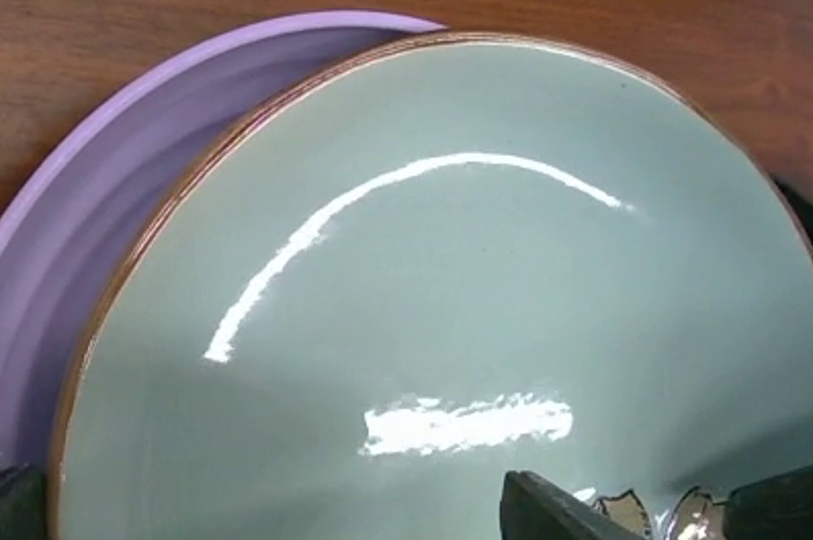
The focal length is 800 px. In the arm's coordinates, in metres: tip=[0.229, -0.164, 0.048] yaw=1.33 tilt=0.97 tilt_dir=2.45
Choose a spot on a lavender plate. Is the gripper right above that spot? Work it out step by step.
Lavender plate: pixel (41, 271)
Where the gripper would land: (224, 476)
Gap right in the picture ≈ -0.037 m
Gap up in the picture ≈ 0.040 m
Picture right, in the arm's axes = (cos(yaw), sin(yaw)) = (cos(1.33), sin(1.33)) = (0.238, 0.971)
Picture up, in the arm's axes = (-sin(yaw), cos(yaw)) = (-0.971, 0.238)
Move = gap right × picture right + gap up × picture up = -0.037 × (0.238, 0.971) + 0.040 × (-0.971, 0.238) = (-0.048, -0.026) m
New position = tip + move = (0.229, -0.164) + (-0.048, -0.026) = (0.181, -0.190) m
Distance to move = √((-0.048)² + (-0.026)²) = 0.055 m
Lined up (within 0.02 m)? 0.055 ≥ 0.02, so no
